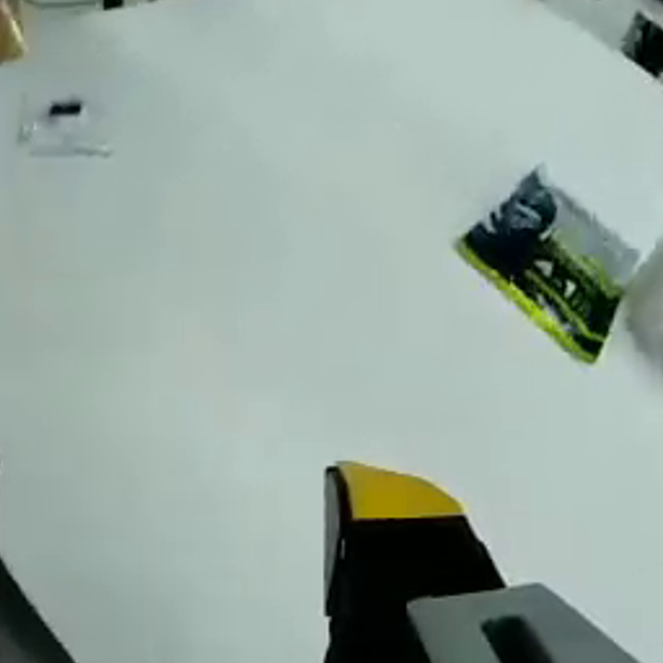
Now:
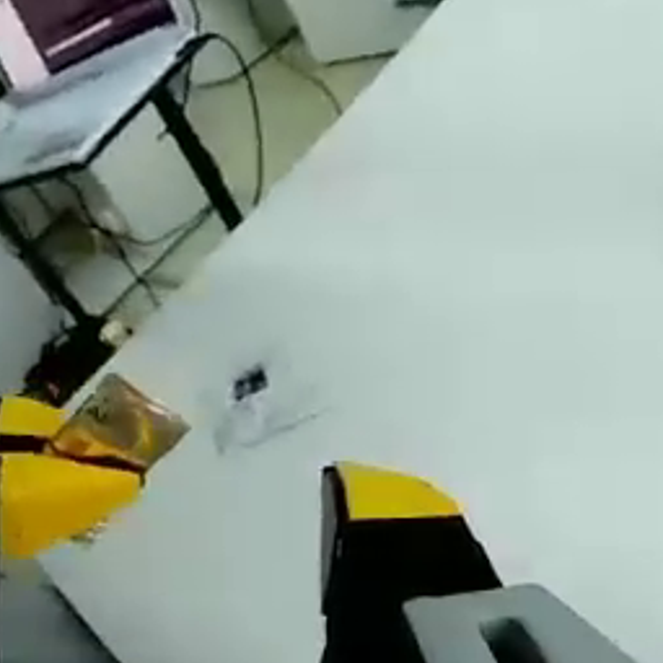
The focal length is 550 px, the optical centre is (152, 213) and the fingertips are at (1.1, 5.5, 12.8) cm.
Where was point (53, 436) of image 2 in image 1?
out of view
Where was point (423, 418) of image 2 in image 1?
[178, 212]
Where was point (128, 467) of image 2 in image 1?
out of view
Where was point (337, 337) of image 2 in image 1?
[151, 113]
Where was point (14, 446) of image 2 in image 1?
out of view
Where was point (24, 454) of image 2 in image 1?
out of view
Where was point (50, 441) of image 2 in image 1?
out of view
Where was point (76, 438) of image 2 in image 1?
out of view
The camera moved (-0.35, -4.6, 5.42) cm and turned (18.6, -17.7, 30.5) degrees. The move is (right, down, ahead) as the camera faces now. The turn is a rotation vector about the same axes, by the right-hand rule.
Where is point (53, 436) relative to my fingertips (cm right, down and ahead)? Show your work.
In image 1: out of view, so can't triangulate
Depth by eye: about 14.9 cm
Right of the camera: about -2.9 cm
Down from the camera: about 6.5 cm
From the fingertips = (right, down, depth) - fingertips = (-2.9, 6.5, 14.9) - (1.1, 5.5, 12.8) = (-4.0, 1.0, 2.1) cm
Between the fingers? no
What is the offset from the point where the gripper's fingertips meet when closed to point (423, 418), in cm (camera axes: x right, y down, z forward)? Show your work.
In image 1: (178, 212)
Lens distortion: too large to triangulate
Depth by eye: about 22.3 cm
Right of the camera: about 12.8 cm
Down from the camera: about 9.6 cm
From the fingertips = (right, down, depth) - fingertips = (12.8, 9.6, 22.3) - (1.1, 5.5, 12.8) = (11.7, 4.1, 9.5) cm
Between the fingers? no
